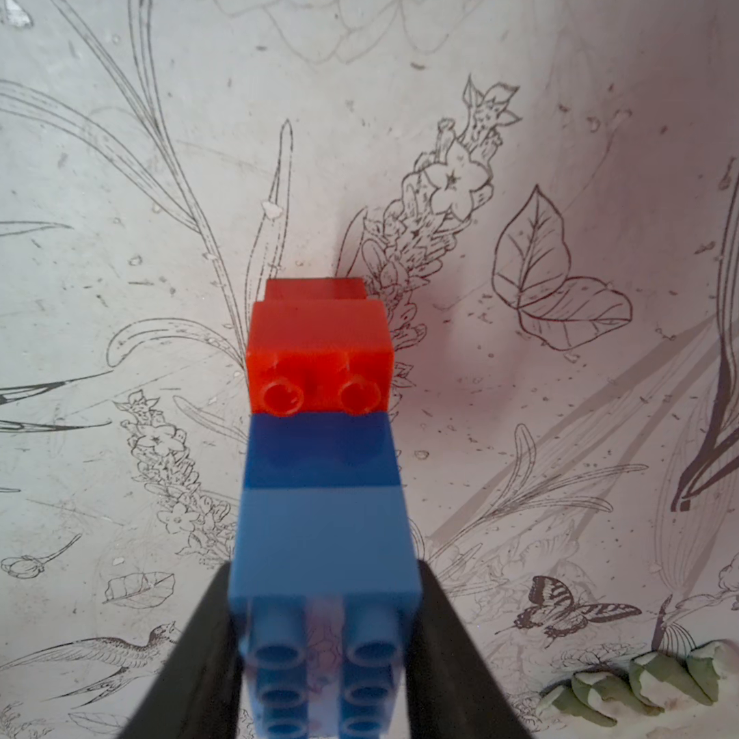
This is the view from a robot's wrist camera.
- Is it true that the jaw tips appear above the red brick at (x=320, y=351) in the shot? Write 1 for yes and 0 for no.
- 0.
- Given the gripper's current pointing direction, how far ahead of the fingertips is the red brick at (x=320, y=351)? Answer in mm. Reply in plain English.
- Looking down the gripper's axis, the fingertips are behind the red brick at (x=320, y=351) by 25 mm.
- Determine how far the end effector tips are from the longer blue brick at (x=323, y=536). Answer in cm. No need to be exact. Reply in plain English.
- From the end effector fingertips to the longer blue brick at (x=323, y=536) it is 2 cm.
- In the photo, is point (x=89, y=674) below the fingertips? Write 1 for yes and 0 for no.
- 1.
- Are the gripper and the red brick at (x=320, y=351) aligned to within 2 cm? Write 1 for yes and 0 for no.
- 0
